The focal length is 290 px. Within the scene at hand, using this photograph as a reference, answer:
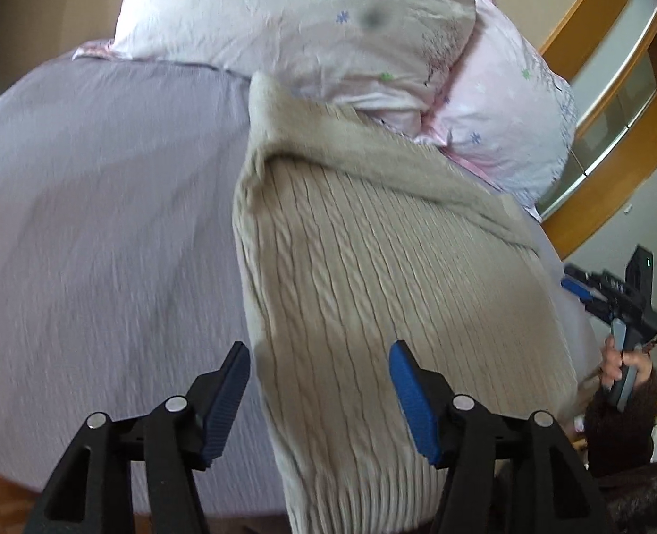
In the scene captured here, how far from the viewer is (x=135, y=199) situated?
154 mm

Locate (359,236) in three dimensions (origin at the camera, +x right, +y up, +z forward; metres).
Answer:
(0.024, 0.024, 0.225)

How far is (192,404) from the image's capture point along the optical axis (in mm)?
70

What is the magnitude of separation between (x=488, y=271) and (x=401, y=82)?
0.310 m

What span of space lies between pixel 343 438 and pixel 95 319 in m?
0.136

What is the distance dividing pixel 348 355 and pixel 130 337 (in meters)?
0.115

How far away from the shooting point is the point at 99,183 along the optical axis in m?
0.146

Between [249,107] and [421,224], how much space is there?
0.698 feet

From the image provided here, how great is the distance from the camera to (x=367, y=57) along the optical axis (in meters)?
0.330

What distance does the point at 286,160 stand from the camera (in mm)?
236

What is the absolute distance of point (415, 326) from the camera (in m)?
0.197

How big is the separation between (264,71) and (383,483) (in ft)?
1.437

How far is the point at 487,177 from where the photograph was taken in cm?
57.5

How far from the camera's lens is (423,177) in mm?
336

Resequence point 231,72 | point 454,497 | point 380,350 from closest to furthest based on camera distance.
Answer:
point 454,497 < point 380,350 < point 231,72

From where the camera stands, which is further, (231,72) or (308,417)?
(231,72)

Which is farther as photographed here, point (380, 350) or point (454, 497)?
point (380, 350)

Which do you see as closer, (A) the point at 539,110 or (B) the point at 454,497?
(B) the point at 454,497

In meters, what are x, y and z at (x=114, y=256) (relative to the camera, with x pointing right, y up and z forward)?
(-0.116, 0.008, 0.127)

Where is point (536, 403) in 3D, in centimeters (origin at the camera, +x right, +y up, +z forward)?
(21.4, -13.4, 21.5)

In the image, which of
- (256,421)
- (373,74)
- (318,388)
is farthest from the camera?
(373,74)

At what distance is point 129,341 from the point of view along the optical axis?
0.357 feet

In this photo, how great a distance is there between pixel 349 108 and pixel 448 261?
25.6cm
